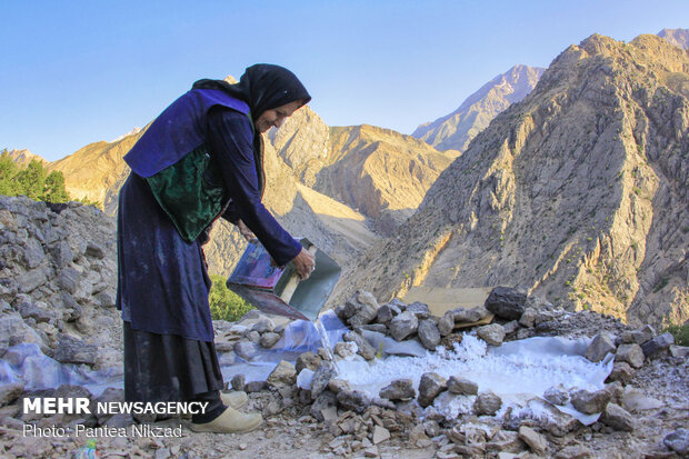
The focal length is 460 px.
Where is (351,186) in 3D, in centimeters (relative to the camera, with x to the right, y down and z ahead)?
(81, -487, 5194)

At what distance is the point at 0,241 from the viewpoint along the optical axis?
511 centimetres

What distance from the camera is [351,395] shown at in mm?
2285

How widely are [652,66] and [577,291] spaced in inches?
617

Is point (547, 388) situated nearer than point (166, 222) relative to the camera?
No

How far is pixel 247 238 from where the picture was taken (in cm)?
264

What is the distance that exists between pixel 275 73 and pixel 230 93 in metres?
0.22

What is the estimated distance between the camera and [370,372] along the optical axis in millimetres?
2752

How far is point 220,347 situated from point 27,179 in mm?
16877

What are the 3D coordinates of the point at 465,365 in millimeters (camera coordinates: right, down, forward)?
(710, 799, 2725)

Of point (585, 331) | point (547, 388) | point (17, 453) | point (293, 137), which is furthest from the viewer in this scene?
point (293, 137)

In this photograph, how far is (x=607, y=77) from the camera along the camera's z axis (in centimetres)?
2277

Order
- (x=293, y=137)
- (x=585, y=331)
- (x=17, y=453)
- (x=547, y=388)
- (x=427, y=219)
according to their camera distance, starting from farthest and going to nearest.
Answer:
(x=293, y=137)
(x=427, y=219)
(x=585, y=331)
(x=547, y=388)
(x=17, y=453)

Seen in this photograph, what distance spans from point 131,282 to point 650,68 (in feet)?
94.3

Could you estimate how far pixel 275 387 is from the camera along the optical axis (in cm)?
270

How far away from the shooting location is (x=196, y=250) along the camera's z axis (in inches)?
79.5

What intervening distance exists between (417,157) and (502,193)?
1461 inches

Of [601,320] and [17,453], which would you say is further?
[601,320]

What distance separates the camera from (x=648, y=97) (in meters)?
21.3

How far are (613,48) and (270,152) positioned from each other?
2594 centimetres

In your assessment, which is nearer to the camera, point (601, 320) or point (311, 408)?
point (311, 408)

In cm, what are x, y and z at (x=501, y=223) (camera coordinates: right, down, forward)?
(719, -25, 2116)

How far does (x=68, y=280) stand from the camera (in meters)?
5.54
